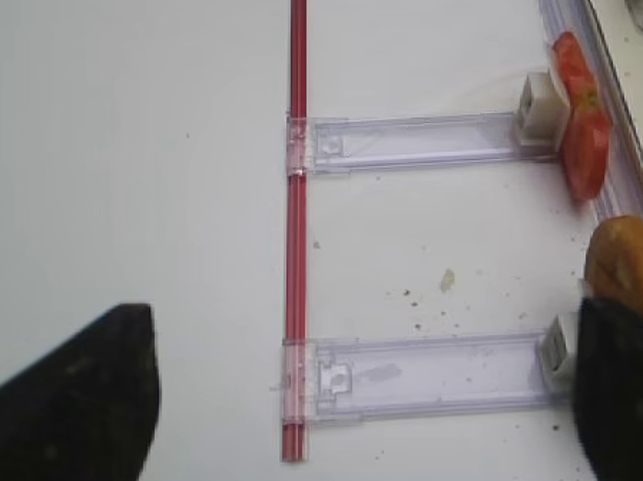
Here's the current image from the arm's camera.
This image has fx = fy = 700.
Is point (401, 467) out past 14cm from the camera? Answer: yes
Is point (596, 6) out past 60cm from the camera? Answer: no
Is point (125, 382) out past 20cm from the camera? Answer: no
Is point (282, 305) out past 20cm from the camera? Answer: yes
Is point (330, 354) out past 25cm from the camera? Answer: yes
